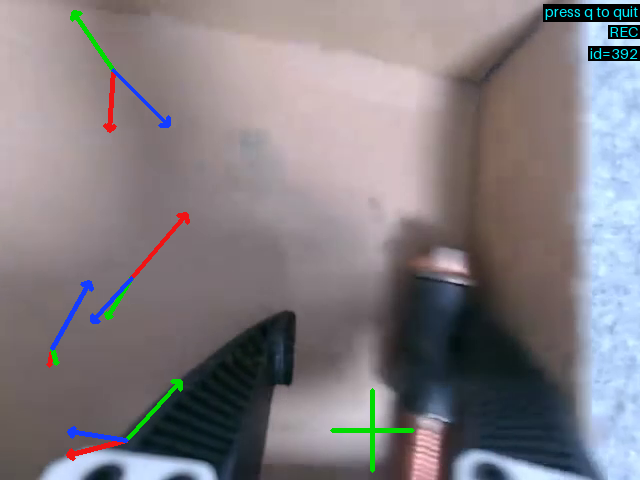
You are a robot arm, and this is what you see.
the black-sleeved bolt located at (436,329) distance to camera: 122 millimetres
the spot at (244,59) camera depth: 144 millimetres
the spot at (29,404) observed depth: 133 millimetres
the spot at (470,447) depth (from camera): 79 millimetres
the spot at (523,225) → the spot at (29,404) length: 155 millimetres
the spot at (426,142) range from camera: 143 millimetres
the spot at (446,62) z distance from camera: 146 millimetres
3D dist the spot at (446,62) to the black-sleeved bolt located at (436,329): 86 millimetres
